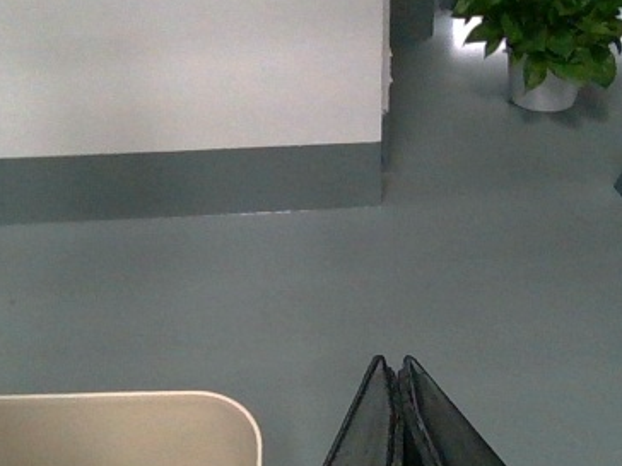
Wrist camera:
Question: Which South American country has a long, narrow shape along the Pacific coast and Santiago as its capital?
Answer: The country is Chile.

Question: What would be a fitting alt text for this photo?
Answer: A robot gripper points across a grey floor towards a white wall, with leafy greenery in the corner.

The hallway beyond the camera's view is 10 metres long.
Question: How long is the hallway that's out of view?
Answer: 10 metres

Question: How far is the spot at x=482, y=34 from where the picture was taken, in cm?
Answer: 135.8 cm

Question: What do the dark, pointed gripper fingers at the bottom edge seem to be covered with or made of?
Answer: Dark, flexible-looking material

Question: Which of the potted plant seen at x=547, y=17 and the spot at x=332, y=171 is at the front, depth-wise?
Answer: the spot at x=332, y=171

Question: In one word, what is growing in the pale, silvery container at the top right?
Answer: Plant

